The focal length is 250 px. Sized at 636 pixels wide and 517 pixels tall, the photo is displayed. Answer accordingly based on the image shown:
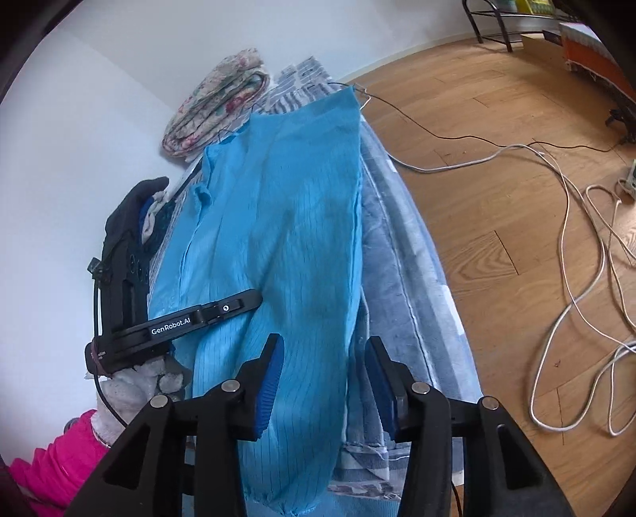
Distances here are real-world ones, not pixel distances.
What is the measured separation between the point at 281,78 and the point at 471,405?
5.363ft

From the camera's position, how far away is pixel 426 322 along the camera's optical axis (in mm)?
141

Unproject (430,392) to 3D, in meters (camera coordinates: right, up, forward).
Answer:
(0.040, -0.042, 0.074)

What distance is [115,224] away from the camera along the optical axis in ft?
2.143

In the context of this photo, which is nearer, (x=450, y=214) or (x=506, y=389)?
(x=506, y=389)

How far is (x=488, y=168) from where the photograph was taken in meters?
0.485

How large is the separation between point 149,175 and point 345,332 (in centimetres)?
147.0

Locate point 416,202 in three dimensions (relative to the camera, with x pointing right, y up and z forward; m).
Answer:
(0.251, 0.187, 0.578)

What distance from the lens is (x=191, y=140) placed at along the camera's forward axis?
1134 millimetres

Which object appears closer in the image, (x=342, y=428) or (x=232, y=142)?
(x=342, y=428)

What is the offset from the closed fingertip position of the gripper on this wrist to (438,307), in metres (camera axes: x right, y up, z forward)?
(0.075, 0.016, 0.013)

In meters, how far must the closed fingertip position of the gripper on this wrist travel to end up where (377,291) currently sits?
0.060

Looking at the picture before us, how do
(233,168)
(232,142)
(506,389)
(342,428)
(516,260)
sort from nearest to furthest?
(342,428) < (506,389) < (516,260) < (233,168) < (232,142)

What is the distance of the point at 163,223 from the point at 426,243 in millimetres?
822

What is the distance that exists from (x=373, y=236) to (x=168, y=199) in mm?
1008

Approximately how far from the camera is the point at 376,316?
160 millimetres

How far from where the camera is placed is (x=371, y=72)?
1247mm

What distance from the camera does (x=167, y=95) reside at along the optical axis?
1.186m

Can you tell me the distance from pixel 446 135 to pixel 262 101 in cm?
84.3

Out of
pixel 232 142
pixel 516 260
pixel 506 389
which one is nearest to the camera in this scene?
pixel 506 389

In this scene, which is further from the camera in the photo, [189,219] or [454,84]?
[454,84]

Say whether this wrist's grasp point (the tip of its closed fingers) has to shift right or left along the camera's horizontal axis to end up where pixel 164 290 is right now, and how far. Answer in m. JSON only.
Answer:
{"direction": "left", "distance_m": 0.289}

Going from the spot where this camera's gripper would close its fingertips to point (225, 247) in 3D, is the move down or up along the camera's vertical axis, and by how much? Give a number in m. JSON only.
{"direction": "up", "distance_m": 0.072}

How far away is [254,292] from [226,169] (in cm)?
40.8

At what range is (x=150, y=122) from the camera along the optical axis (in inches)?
43.68

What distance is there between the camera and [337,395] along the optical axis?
132mm

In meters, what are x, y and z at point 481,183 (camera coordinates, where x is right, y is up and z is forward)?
(0.406, 0.229, 0.484)
